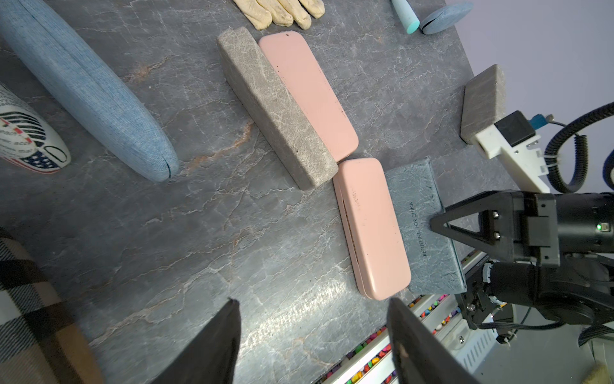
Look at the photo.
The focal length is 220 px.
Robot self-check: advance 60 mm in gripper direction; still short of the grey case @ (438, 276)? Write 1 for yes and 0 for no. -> 1
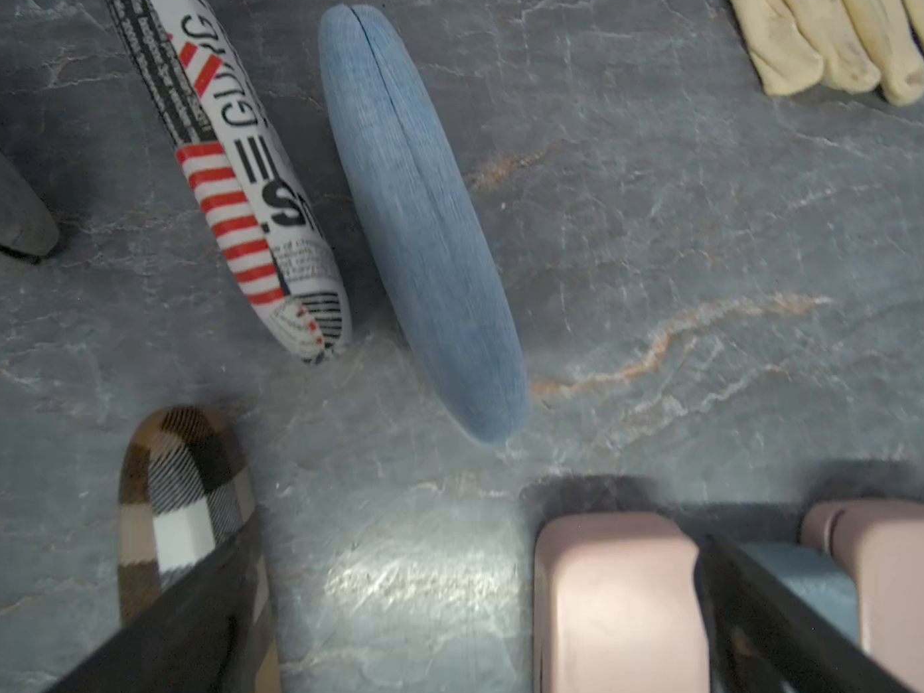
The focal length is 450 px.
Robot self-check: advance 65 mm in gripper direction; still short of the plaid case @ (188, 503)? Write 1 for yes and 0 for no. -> 0
